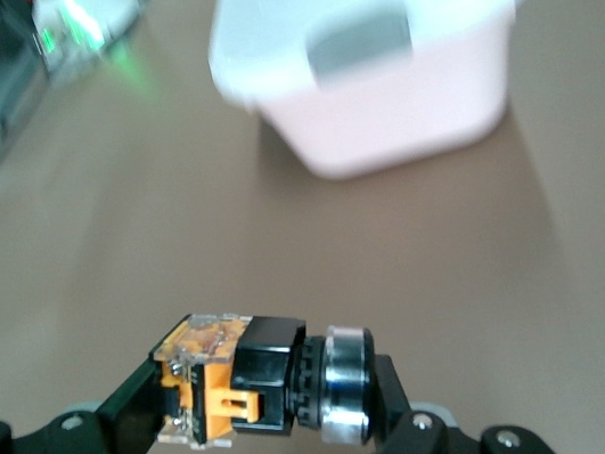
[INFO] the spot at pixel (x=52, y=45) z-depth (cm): 81
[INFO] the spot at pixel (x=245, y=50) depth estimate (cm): 31
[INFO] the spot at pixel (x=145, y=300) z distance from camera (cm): 44
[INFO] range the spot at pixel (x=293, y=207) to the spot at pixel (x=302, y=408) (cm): 30
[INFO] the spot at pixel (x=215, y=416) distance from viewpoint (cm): 13
